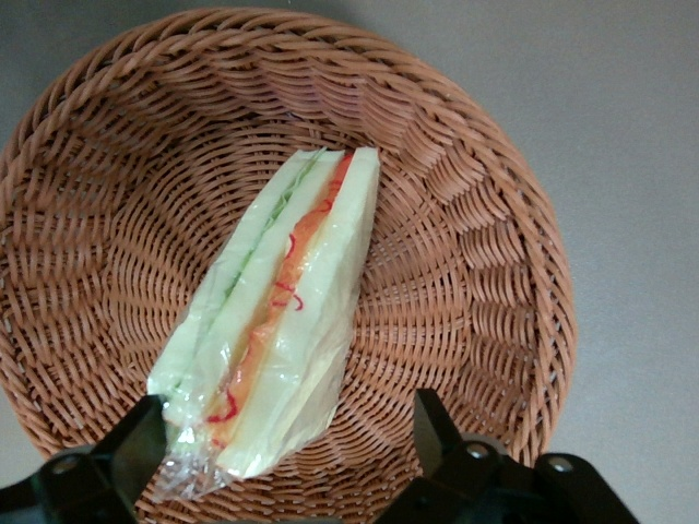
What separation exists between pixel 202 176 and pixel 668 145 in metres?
0.243

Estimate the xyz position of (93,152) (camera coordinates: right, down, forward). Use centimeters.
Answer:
(-12.9, -5.8, 21.0)

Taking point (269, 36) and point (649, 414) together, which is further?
point (649, 414)

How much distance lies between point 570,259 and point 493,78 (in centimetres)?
10.4

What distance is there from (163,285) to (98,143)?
0.278 ft

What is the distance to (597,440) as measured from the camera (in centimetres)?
25.0

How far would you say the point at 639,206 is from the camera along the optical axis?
220mm

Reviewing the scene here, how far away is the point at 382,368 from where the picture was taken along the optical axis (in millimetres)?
242

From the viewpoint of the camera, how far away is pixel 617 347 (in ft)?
0.778

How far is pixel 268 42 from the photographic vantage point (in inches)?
6.61

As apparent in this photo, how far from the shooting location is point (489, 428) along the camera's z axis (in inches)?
8.44

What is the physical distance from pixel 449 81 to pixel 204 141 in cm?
13.1

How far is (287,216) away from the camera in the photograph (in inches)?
6.96

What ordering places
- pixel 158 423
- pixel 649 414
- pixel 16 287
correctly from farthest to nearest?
1. pixel 649 414
2. pixel 16 287
3. pixel 158 423

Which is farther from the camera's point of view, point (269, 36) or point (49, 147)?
point (49, 147)

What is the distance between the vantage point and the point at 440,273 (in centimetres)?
22.4

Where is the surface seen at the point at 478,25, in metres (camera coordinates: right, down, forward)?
(0.063, -0.121, 0.210)

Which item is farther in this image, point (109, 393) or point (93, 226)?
point (109, 393)

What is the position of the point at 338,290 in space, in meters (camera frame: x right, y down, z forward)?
(-0.006, 0.009, 0.173)

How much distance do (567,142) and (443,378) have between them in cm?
14.2

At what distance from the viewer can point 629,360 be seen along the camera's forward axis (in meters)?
0.238

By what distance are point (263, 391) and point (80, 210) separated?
6.31 inches

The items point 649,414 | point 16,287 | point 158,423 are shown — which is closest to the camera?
point 158,423
